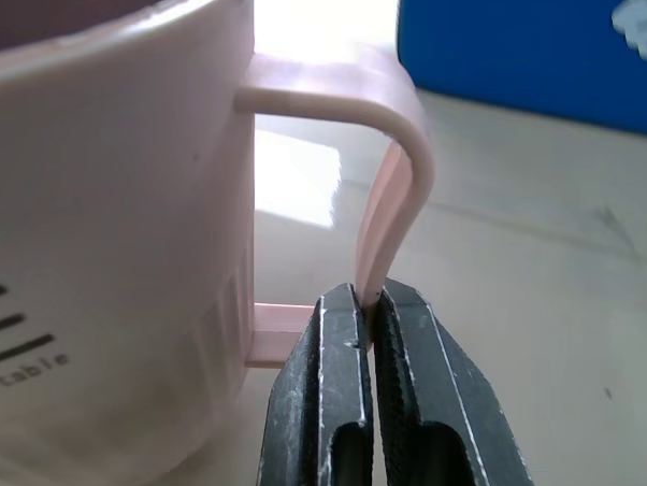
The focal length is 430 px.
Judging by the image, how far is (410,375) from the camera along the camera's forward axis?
0.212 ft

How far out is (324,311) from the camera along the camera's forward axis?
0.258 ft

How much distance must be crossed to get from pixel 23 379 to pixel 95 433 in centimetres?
2.3

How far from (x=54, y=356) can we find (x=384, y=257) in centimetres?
5.6

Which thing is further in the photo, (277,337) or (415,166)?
(277,337)

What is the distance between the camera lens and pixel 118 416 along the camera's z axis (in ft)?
0.25

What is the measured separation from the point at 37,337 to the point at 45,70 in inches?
1.47

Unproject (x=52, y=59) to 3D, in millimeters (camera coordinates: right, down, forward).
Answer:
(-28, -19, 43)

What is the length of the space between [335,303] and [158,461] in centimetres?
5.8

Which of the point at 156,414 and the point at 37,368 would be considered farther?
the point at 156,414

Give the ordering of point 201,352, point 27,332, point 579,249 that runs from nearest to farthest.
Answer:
point 27,332 < point 201,352 < point 579,249

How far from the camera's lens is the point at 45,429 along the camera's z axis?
71 millimetres

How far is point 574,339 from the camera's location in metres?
0.15

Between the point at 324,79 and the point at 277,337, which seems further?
the point at 277,337

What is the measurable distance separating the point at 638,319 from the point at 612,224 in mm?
54

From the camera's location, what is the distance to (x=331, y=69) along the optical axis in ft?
0.21

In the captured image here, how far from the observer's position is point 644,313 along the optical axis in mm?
158

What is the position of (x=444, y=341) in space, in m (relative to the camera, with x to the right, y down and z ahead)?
(0.020, 0.016, 0.071)

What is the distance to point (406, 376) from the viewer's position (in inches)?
2.57

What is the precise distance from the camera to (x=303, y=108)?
0.206 ft

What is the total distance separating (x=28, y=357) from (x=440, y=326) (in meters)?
0.07

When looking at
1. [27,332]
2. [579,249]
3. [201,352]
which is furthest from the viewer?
[579,249]

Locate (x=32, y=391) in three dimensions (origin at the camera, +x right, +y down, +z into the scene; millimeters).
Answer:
(-46, 24, 66)
